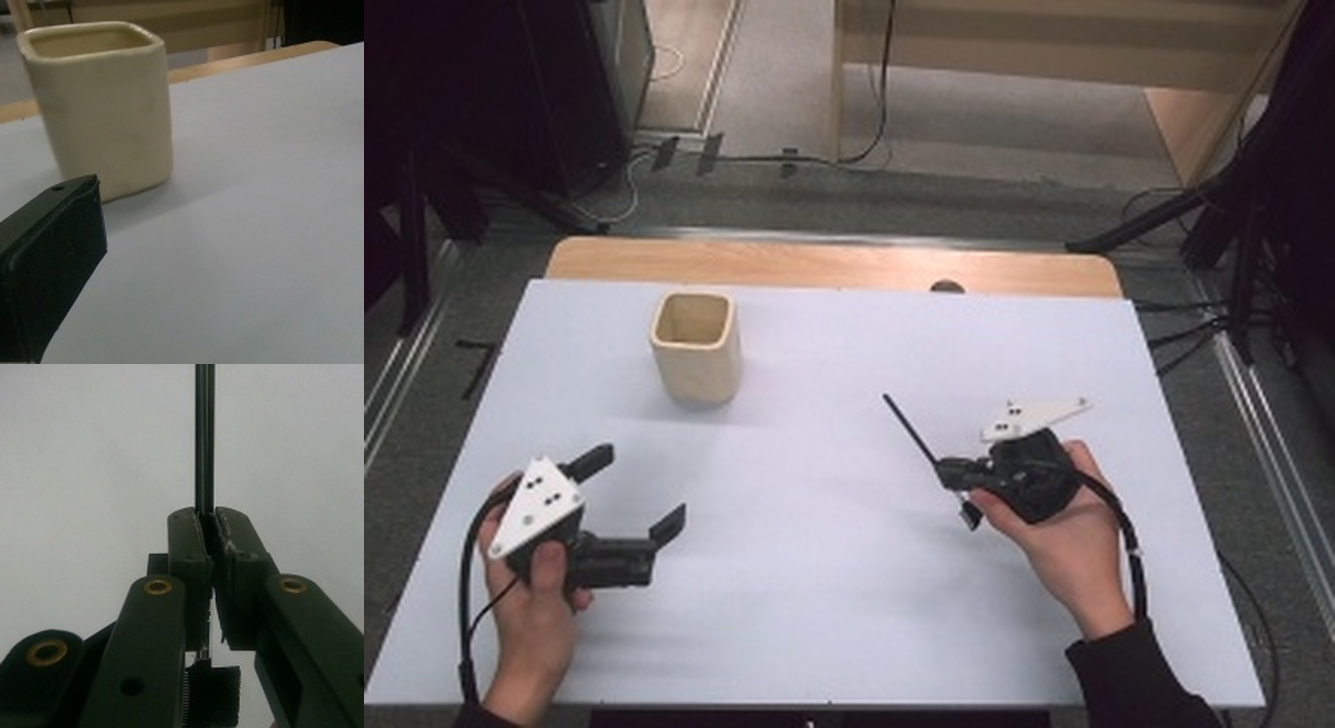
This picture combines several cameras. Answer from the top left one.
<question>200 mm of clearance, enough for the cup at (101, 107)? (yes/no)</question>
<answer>Yes.</answer>
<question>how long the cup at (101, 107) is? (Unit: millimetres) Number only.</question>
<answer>131</answer>
